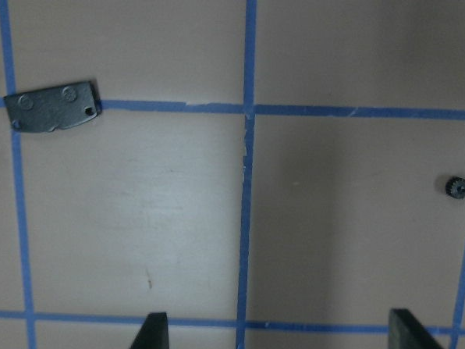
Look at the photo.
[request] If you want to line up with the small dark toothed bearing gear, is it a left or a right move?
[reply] Right
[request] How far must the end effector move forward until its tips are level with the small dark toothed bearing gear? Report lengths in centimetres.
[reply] Approx. 22cm
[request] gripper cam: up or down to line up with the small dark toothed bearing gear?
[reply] Up
